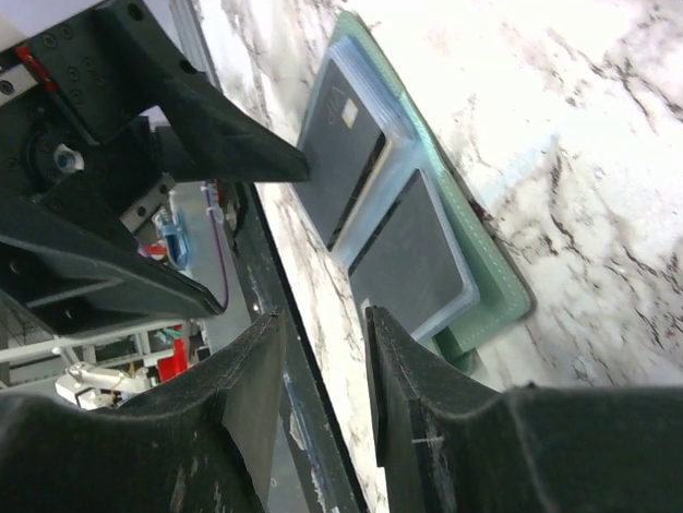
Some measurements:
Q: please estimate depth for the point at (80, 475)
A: roughly 4.1 centimetres
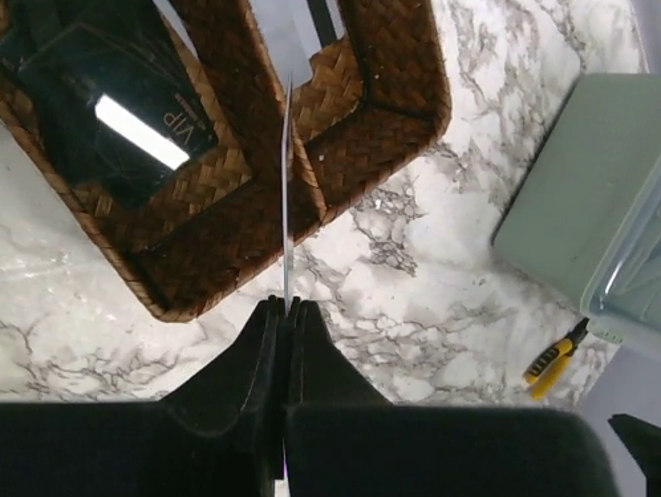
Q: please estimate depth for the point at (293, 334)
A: roughly 10.9 centimetres
